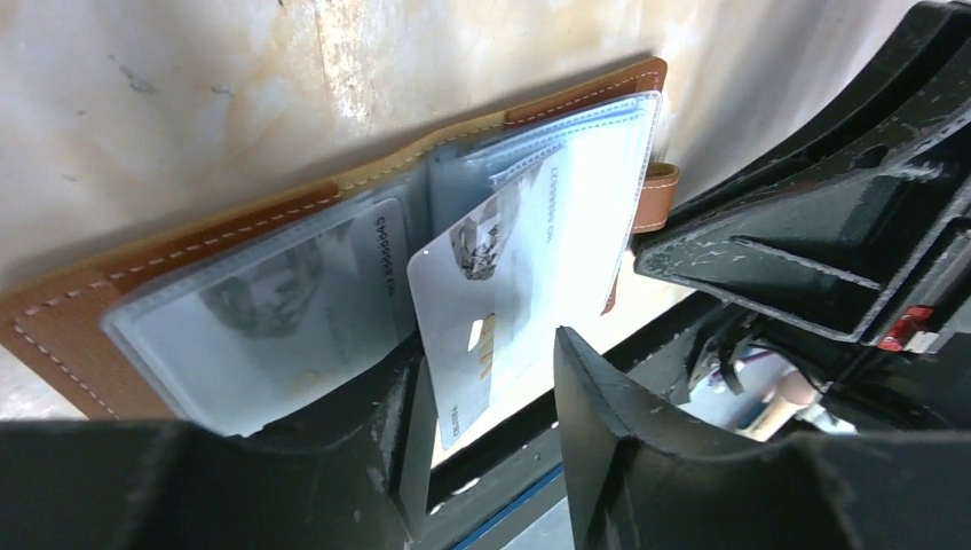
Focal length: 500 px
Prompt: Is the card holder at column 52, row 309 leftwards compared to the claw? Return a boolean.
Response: True

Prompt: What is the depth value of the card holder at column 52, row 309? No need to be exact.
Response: Roughly 8 cm.

